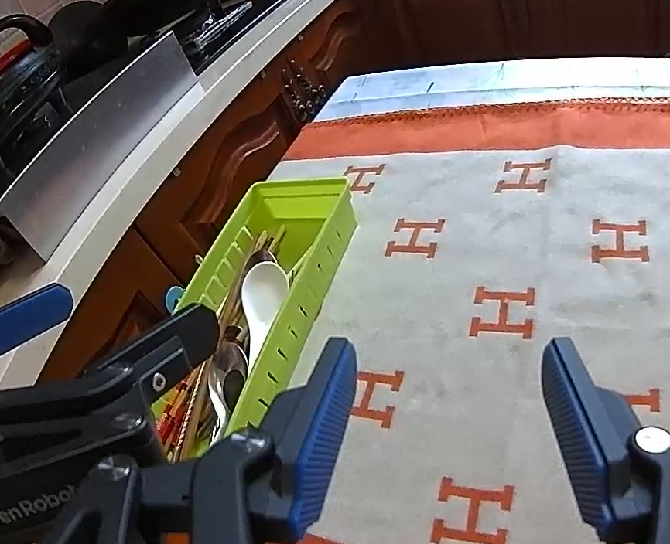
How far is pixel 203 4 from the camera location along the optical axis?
0.802m

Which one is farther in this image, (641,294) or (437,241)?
(437,241)

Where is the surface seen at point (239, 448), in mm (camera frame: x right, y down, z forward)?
(-20, 34, 86)

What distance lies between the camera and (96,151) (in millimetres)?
517

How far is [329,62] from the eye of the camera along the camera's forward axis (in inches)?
34.70

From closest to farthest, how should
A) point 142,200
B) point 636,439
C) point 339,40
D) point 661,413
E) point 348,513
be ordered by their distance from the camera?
point 636,439
point 661,413
point 348,513
point 142,200
point 339,40

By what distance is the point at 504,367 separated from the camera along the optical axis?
300 millimetres

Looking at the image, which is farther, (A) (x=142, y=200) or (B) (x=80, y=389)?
(A) (x=142, y=200)

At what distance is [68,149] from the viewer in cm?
48.1

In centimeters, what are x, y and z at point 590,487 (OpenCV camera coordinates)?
(4.4, 4.2, 7.1)

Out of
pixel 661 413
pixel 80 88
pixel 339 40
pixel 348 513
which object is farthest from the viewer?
pixel 339 40

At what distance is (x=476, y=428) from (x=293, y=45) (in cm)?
71.7

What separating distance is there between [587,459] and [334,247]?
348 millimetres

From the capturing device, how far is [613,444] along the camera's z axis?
73 millimetres

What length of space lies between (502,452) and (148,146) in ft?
1.683

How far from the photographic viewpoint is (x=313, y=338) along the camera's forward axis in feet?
1.259

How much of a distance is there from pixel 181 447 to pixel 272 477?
0.301 meters

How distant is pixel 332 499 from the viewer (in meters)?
0.289

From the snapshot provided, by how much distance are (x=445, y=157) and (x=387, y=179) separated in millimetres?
64

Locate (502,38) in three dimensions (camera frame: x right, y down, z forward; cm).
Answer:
(36.8, -54.2, 94.5)

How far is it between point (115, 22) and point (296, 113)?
0.409 meters

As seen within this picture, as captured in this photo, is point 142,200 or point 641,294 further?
point 142,200

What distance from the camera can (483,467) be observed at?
26.2 centimetres
